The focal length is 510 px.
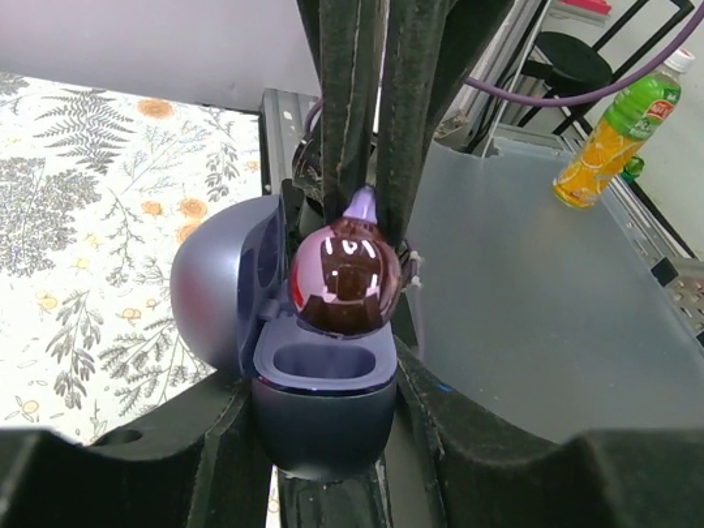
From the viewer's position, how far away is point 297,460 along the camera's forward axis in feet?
0.292

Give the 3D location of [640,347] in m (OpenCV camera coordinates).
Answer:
(0.320, 0.093, 0.571)

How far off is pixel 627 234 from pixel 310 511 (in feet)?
1.986

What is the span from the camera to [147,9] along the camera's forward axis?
0.585 m

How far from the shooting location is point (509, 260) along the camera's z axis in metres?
0.609

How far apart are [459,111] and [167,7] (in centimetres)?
40.8

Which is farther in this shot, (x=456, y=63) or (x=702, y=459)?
(x=456, y=63)

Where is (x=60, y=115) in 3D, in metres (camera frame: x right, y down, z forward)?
(-0.317, -0.162, 0.546)

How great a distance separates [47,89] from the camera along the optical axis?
57.0 cm

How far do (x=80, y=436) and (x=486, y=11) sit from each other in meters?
0.346

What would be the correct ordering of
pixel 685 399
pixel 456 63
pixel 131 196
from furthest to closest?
1. pixel 685 399
2. pixel 131 196
3. pixel 456 63

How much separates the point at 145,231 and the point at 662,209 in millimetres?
2187

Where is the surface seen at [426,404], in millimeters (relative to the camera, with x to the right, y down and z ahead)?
(13, 25, 89)

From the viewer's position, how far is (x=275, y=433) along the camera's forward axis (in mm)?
76

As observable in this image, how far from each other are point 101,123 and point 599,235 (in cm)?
64.1

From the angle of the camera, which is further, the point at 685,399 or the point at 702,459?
the point at 685,399

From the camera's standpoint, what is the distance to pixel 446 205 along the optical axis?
64.6 cm

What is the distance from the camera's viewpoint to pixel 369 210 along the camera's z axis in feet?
0.279

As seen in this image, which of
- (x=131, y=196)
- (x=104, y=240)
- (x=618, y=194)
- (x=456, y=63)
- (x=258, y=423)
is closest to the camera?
(x=258, y=423)

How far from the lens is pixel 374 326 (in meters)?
0.081

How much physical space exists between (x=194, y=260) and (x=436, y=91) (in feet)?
0.198

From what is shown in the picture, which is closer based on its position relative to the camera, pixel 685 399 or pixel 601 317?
pixel 685 399

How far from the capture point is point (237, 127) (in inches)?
24.67
